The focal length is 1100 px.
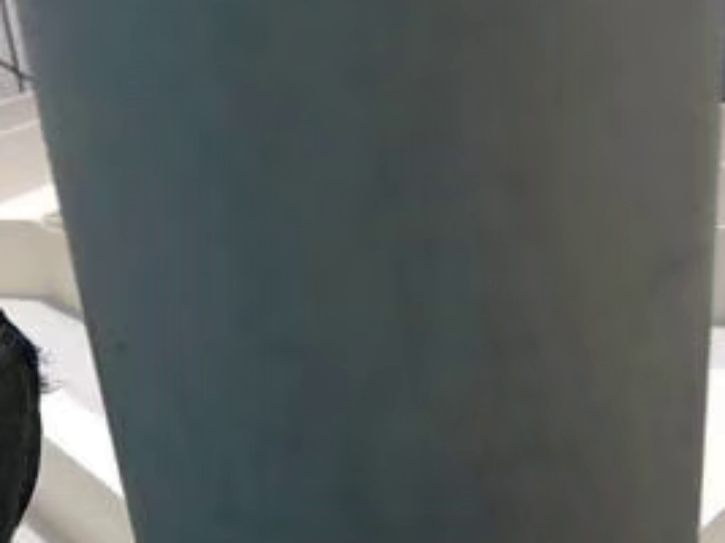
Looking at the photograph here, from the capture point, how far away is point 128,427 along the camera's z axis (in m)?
0.083

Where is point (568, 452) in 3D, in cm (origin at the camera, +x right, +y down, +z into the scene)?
(1.4, 1.3, 7.9)

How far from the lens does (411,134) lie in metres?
0.066

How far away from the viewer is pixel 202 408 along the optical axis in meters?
0.075

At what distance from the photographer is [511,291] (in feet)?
0.231

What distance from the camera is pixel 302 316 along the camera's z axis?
69mm

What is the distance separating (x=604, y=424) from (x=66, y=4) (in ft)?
0.156

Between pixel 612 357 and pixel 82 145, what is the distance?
0.130ft

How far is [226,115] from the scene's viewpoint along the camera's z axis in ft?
0.211

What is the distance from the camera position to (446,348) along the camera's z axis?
0.230ft

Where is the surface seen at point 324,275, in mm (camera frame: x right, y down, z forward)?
(-3, 0, 67)

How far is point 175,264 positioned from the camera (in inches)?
2.76

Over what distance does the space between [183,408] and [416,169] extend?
0.079ft

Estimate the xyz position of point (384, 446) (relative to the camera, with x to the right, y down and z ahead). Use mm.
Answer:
(1, 11, 72)

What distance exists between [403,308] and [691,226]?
0.081ft

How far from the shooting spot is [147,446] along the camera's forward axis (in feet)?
0.265

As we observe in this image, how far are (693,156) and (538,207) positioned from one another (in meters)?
0.014

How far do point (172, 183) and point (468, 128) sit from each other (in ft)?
0.061
